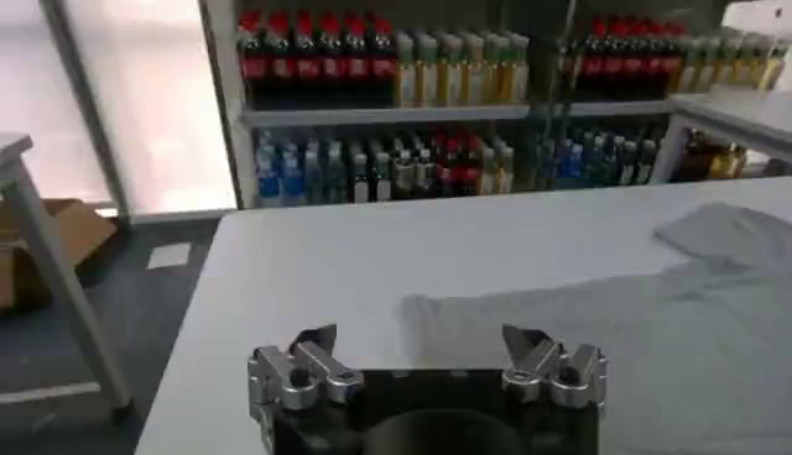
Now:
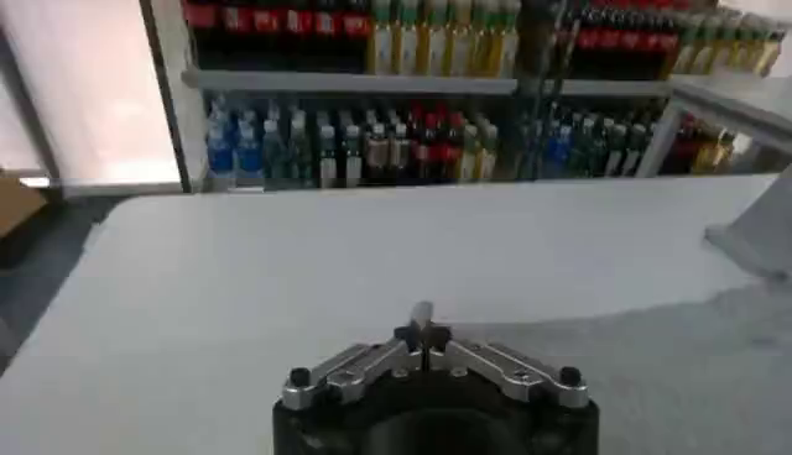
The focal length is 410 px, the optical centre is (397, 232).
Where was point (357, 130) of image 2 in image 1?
[386, 156]
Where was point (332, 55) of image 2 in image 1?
[363, 92]
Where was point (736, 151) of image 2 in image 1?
[750, 162]
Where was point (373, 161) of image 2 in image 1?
[401, 183]
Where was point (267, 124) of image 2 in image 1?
[308, 154]
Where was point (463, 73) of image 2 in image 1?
[479, 102]
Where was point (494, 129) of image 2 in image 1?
[510, 150]
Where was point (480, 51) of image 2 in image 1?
[494, 82]
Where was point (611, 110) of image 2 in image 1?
[620, 128]
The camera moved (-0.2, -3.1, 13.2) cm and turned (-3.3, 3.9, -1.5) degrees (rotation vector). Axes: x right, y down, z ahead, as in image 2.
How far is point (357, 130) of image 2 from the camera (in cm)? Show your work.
Same point in image 1: (386, 156)
Lens distortion: small
Without the rotation = (386, 156) rotated by (3.3, -3.9, 1.5) degrees = (360, 130)
Disparity in x = 360 - 357 = 3 px, too small to triangulate
Depth ≈ 116.0 cm
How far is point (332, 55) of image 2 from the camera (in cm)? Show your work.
Same point in image 1: (363, 92)
Lens distortion: small
Without the rotation = (363, 92) rotated by (3.3, -3.9, 1.5) degrees = (338, 63)
Disparity in y = 63 - 55 = 8 px, too small to triangulate
Depth ≈ 108.0 cm
